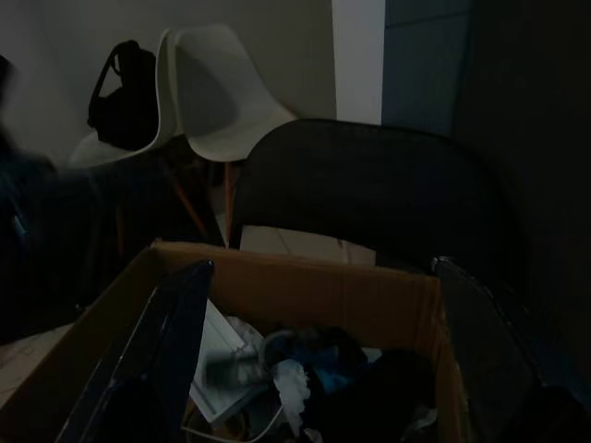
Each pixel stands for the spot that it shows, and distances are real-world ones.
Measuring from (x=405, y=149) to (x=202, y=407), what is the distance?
42.0cm

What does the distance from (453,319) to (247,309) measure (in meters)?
0.499

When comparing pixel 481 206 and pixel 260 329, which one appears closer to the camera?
pixel 481 206

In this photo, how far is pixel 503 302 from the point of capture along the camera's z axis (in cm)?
8.0

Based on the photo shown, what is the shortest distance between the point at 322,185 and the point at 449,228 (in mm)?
179

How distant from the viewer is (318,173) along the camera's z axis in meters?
0.543

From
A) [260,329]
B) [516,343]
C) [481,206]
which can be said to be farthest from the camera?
[260,329]

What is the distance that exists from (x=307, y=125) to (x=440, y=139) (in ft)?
0.620

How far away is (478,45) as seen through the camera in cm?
48.1

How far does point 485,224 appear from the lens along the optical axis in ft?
1.499

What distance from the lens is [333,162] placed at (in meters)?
0.532

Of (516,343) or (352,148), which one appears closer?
(516,343)

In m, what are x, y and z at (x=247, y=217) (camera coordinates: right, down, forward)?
(-0.076, 0.002, 0.599)

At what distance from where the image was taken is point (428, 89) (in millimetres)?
524

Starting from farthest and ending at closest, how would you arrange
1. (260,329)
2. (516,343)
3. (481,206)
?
1. (260,329)
2. (481,206)
3. (516,343)

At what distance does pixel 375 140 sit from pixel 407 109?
73 mm

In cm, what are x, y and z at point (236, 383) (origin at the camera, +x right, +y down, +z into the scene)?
(-7.7, 21.7, 48.6)

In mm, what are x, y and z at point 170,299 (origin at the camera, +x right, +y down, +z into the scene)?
(-28, 18, 83)

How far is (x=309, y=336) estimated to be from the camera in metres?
0.525

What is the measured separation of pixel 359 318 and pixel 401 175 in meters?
0.203

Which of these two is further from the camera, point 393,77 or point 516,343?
point 393,77

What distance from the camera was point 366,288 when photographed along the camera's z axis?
0.492 metres

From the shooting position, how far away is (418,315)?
48.5 cm
